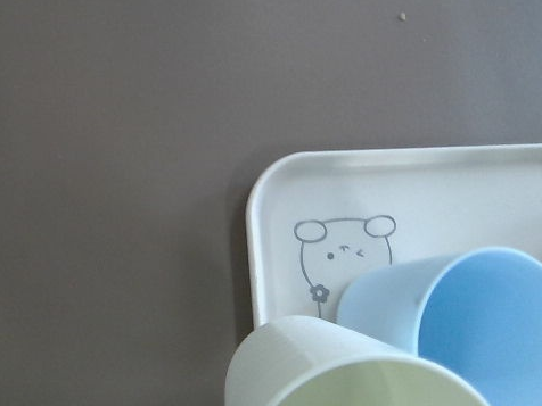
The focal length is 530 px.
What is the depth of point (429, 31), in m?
0.321
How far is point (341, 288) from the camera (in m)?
0.285
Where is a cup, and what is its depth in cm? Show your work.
Pixel: (376, 405)
Endpoints: (226, 383), (466, 383)
Apparent span = 466 - 226 = 240 px
Physical span ≈ 9.1 cm
Distance = focal length · physical span / apparent span = 530 · 9.1 / 240 = 20.1 cm
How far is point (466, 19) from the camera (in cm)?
32.8
